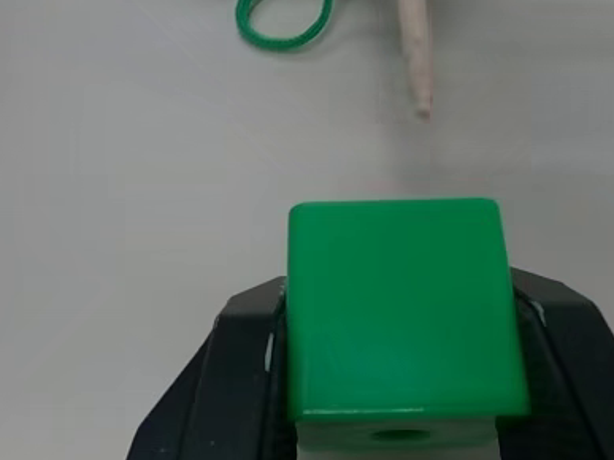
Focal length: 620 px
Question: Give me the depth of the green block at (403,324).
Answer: 7.5 cm

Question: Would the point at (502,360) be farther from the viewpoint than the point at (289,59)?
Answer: No

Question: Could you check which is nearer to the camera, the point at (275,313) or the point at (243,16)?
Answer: The point at (275,313)

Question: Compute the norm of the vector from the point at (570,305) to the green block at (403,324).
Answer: 2.0 cm

